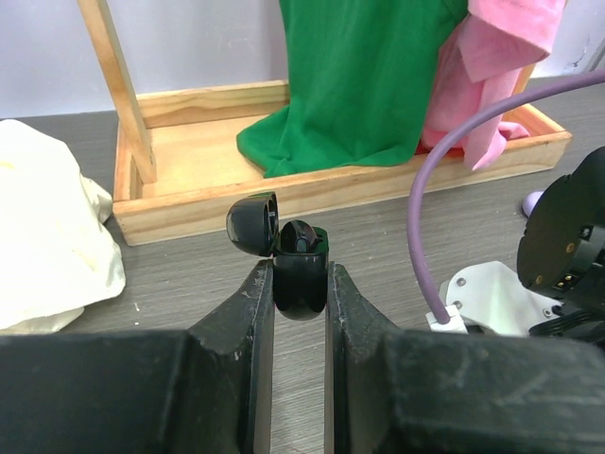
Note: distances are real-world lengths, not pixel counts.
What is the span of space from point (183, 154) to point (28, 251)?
0.250 m

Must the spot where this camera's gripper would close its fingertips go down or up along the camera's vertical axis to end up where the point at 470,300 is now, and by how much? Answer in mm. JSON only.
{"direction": "down", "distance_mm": 27}

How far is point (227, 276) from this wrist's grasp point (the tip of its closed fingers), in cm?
23.5

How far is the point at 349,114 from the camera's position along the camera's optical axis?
0.423 meters

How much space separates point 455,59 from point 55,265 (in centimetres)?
38.8

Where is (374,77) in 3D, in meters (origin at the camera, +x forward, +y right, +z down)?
(0.362, 0.071, -0.149)

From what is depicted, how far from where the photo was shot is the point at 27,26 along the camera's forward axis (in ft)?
1.639

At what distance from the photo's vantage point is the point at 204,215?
1.277 ft

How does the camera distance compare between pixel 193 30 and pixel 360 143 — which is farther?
pixel 193 30

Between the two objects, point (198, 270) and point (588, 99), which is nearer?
point (198, 270)

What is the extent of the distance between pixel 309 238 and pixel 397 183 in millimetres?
338

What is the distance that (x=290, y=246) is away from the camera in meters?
0.128

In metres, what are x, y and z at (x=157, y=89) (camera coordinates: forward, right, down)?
(0.595, -0.235, -0.225)

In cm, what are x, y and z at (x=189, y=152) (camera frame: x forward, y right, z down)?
(49.9, -15.2, -10.2)

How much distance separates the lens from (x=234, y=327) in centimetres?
8.2

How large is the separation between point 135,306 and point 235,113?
1.080 feet

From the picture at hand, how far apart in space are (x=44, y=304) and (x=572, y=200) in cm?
33.3

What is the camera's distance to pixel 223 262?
383 mm

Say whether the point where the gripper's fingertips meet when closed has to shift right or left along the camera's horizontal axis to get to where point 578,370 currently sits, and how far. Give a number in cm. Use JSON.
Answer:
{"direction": "right", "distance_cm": 2.7}

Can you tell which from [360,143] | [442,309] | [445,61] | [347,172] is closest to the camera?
[442,309]

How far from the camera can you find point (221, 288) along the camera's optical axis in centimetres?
36.2

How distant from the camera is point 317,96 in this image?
45.5 cm

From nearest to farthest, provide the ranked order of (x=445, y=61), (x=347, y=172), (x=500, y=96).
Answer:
(x=500, y=96)
(x=445, y=61)
(x=347, y=172)

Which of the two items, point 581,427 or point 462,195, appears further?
point 462,195

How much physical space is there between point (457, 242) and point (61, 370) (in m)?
0.430

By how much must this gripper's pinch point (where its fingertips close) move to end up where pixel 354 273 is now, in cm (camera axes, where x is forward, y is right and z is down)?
(23.1, 5.5, 2.9)

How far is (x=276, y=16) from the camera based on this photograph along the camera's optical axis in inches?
21.98
